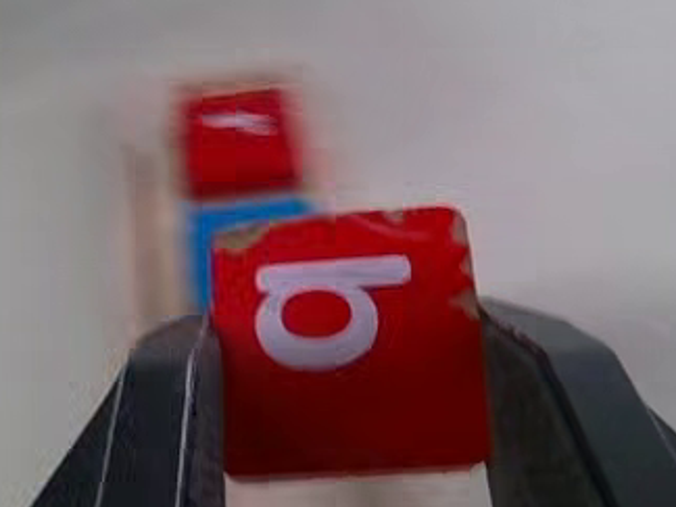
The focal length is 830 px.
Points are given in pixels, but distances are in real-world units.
<question>Kindly provide the distance between point x=161, y=147 and point x=528, y=457. Tell me briefly.</question>
<answer>The distance from point x=161, y=147 to point x=528, y=457 is 16.7 centimeters.</answer>
<question>How far away from the viewer does point x=664, y=464 sit? Use a full sentence.</question>
<answer>Relative to the camera, point x=664, y=464 sits at a depth of 6.5 centimeters.</answer>
<question>Could you estimate how far point x=161, y=147 is from the camera? Tell me briefly.</question>
<answer>The picture puts point x=161, y=147 at a depth of 22.3 centimeters.</answer>
